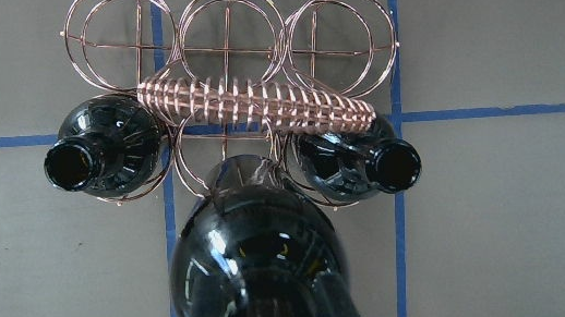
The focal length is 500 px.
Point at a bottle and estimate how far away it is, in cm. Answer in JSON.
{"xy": [103, 156], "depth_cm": 27.4}
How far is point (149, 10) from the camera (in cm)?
50.0
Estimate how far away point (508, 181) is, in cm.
52.5
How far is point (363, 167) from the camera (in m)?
0.277
